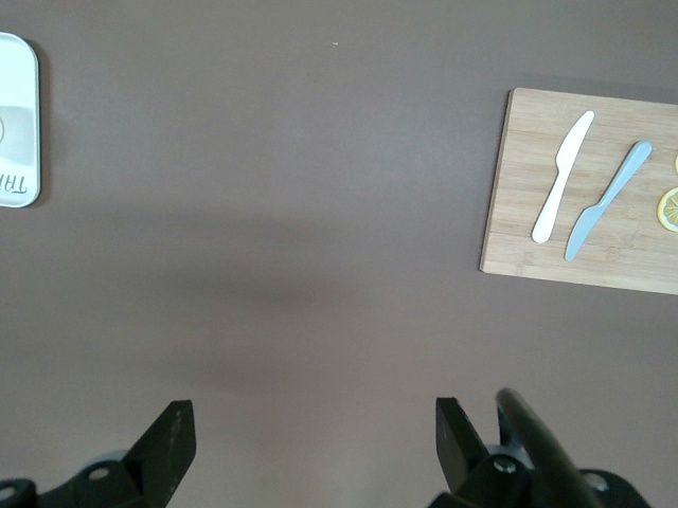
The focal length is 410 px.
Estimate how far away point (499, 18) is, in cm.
50.7
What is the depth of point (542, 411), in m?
0.596
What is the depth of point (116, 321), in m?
0.590
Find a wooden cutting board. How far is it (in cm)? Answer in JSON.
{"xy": [629, 253], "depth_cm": 54.2}
